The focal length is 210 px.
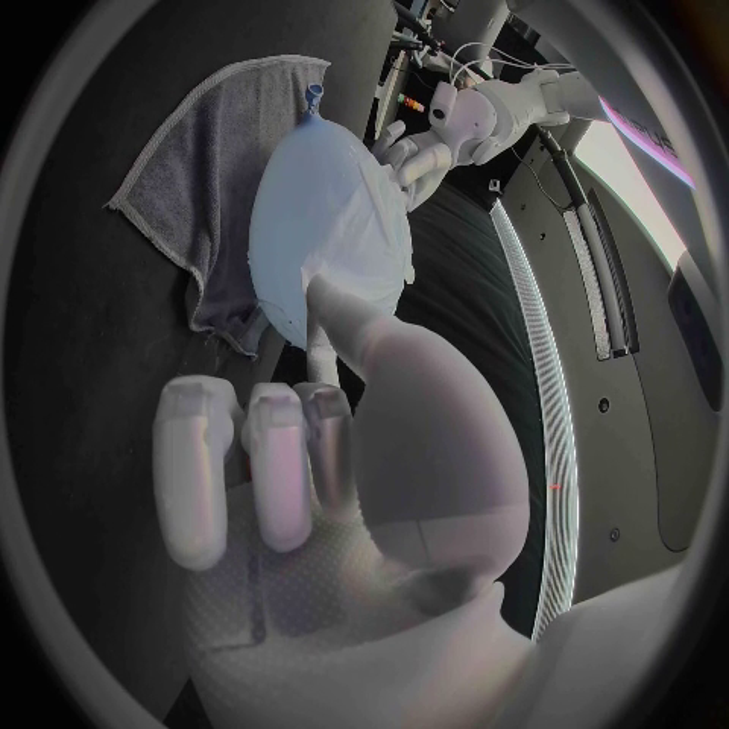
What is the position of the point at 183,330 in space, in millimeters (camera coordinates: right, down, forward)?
(-150, -23, 135)

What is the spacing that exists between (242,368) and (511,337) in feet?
5.387

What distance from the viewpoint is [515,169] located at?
59.96 inches

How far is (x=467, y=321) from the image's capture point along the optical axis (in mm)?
1131

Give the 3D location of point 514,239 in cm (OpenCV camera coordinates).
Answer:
(158.1, -101.9, 157.4)

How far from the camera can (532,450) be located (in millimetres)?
1028

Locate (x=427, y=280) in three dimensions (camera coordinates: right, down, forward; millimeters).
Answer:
(401, -391, 1112)

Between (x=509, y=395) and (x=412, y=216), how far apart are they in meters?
1.178

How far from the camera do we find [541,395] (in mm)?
1169

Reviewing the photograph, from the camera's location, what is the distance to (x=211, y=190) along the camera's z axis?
0.336 feet

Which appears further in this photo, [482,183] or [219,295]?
[482,183]

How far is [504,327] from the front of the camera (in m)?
1.270

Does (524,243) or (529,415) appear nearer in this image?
(529,415)

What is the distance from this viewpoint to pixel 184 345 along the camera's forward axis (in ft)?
0.463

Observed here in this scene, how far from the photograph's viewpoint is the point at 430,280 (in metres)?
1.120

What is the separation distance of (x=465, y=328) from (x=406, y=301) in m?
0.412

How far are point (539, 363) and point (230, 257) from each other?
1.868 m

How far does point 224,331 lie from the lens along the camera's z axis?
18.6 centimetres

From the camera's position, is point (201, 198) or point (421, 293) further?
point (421, 293)

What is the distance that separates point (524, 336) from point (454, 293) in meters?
0.803

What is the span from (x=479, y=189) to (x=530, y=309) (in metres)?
1.331

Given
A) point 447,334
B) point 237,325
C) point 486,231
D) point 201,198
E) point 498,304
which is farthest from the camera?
point 486,231

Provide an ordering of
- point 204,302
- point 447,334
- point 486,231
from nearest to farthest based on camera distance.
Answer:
point 204,302 → point 447,334 → point 486,231
